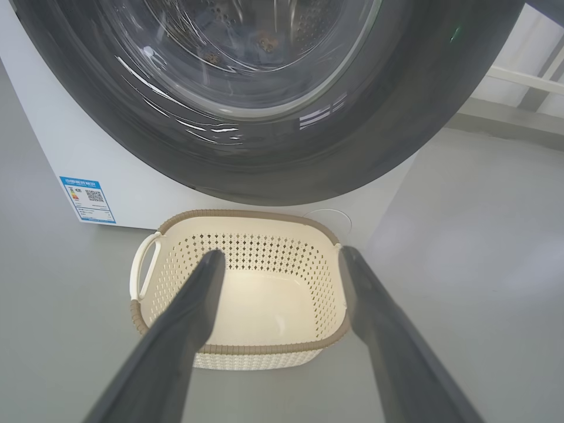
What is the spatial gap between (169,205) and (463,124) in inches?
49.98

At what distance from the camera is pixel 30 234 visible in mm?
543

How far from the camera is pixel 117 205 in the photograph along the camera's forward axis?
1.667 ft

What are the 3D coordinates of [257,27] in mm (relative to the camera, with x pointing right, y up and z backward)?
(-29, 225, -342)

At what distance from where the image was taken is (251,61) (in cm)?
36.0

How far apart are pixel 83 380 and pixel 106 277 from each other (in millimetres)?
165

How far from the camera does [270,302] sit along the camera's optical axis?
51.2 centimetres

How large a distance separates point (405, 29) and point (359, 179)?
0.506 feet

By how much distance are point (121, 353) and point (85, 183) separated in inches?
10.80

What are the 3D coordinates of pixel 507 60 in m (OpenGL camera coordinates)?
(0.931, 0.624, -1.100)

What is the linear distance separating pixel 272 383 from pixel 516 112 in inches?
62.55

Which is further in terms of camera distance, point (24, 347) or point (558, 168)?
point (558, 168)

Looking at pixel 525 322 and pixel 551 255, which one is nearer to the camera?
pixel 525 322

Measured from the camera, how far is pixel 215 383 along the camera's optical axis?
0.413m

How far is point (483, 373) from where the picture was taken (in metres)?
0.459

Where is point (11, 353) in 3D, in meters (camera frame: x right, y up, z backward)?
(-0.386, -0.203, -0.401)

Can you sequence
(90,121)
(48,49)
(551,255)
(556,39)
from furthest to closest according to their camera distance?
(556,39), (551,255), (90,121), (48,49)

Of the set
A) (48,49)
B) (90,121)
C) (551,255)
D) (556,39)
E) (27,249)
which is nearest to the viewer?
(48,49)

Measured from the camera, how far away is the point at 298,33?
0.335 metres

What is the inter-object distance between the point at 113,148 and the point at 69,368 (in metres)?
0.318

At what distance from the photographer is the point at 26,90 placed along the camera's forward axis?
35.8 cm

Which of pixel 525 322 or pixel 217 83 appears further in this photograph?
pixel 525 322

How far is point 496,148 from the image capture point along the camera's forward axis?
3.661 feet
